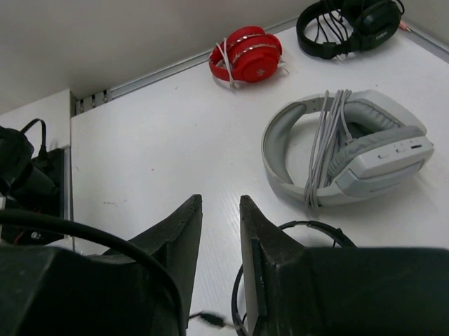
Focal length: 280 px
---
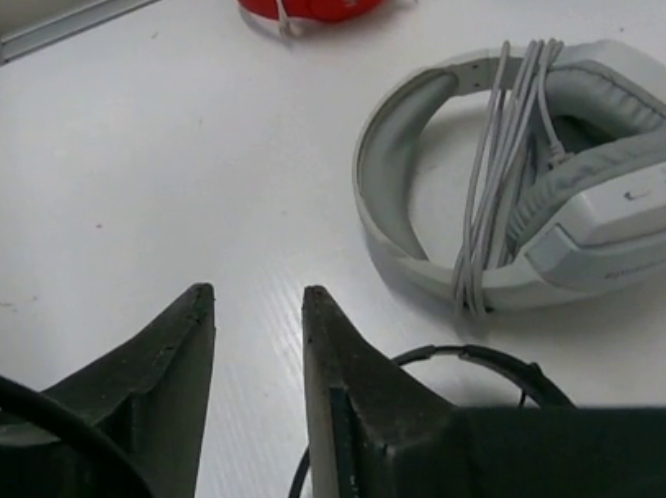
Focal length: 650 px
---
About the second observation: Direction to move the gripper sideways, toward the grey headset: right.
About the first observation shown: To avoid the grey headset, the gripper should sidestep left.
